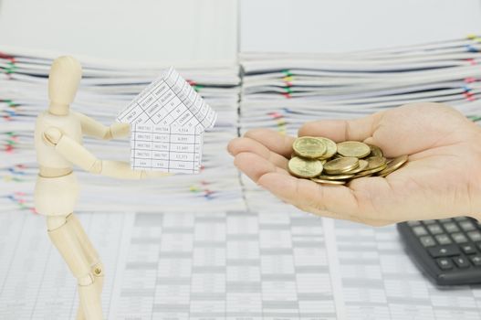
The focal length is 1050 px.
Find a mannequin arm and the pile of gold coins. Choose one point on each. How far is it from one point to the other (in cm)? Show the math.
Mannequin arm: pixel (91, 160), depth: about 60.5 cm
Pile of gold coins: pixel (339, 160), depth: about 70.6 cm
Gap across the image: about 15.2 cm
Depth gap = 70.6 - 60.5 = 10.1 cm
Total distance = sqrt(gap across the image^2 + depth gap^2) = sqrt(15.2^2 + 10.1^2) = 18.2 cm
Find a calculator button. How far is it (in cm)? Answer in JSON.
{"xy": [444, 250], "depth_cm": 76.3}
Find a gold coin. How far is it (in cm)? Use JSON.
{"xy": [335, 176], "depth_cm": 68.7}
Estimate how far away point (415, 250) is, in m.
0.772
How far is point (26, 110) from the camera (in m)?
0.756
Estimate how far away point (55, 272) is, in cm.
76.6
